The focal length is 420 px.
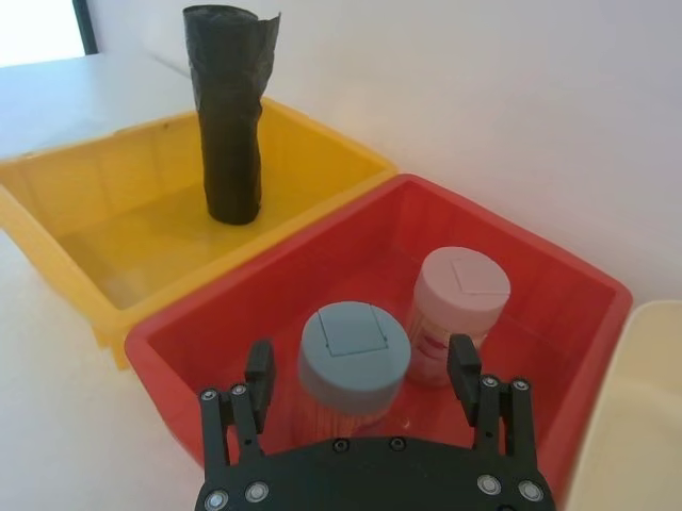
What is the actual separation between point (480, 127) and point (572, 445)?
261 millimetres

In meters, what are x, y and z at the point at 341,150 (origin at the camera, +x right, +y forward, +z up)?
(0.000, 0.359, 0.089)

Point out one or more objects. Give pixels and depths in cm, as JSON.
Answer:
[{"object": "red bin", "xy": [555, 308], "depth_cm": 29.2}]

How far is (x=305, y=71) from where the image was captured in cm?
45.1

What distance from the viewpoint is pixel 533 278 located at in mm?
295

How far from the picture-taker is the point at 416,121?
1.290 ft

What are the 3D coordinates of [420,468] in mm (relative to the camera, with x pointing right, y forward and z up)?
(20, 104, -53)

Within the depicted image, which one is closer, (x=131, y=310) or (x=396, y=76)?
(x=131, y=310)

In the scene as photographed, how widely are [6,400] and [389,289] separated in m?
0.25

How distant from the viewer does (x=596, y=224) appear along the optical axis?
0.33m

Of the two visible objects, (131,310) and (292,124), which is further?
(292,124)

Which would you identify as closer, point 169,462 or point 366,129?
point 169,462

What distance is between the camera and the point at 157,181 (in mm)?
366

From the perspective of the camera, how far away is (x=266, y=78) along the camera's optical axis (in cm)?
29.9

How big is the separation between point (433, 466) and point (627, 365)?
0.25m

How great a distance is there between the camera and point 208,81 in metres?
0.28

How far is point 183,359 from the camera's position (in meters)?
0.22

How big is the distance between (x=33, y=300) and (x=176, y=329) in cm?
14.9
